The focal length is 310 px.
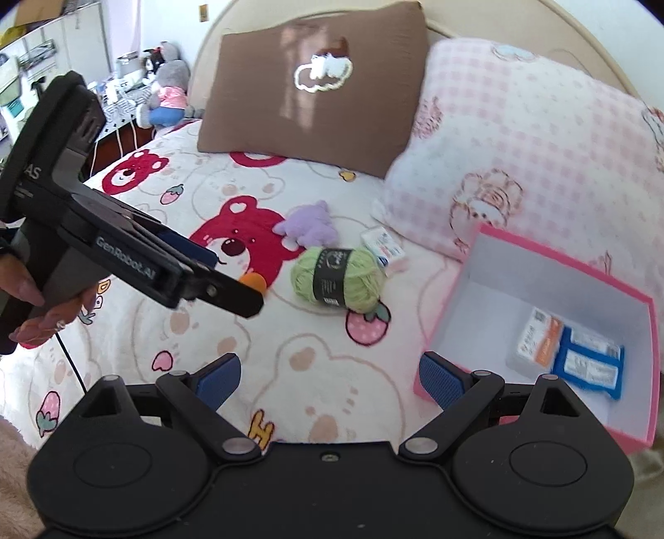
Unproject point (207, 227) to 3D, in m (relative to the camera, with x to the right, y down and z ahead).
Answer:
(-0.241, -0.120, 0.574)

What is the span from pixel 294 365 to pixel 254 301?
0.703 ft

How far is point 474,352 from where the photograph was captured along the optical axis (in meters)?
0.36

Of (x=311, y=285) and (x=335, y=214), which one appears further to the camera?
(x=335, y=214)

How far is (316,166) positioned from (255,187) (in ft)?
0.47

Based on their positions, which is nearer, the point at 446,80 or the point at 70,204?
the point at 70,204

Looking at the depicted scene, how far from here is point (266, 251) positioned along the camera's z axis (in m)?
0.52

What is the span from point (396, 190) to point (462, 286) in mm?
199

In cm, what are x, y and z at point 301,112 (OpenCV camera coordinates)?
(-5.9, -37.3, 58.2)

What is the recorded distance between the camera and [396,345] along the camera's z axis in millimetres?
383

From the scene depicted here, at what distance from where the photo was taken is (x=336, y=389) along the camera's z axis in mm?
352

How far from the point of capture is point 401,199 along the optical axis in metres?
0.48

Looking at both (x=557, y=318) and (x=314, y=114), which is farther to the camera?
(x=314, y=114)

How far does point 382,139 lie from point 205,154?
1.732 ft

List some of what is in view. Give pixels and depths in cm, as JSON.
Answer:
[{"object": "blue packet", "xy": [589, 363], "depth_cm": 29.2}, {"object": "pink checked pillow", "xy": [531, 158], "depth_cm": 35.2}, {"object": "brown pillow", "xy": [316, 87], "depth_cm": 53.0}, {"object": "purple plush toy", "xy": [309, 226], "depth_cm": 50.0}, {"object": "green yarn ball", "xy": [338, 280], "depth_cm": 39.0}, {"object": "white-orange packet", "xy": [540, 342], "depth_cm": 31.7}]

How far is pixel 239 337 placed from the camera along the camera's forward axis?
412 millimetres

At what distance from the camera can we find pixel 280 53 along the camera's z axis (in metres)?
0.56

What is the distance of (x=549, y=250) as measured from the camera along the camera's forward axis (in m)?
0.31
